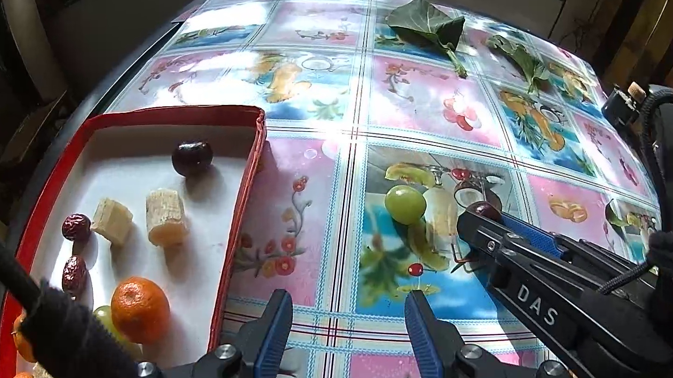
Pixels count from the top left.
grip width for the green grape at pixel (404,203):
2.6cm
the red-rimmed white tray camera distance:
19.3cm
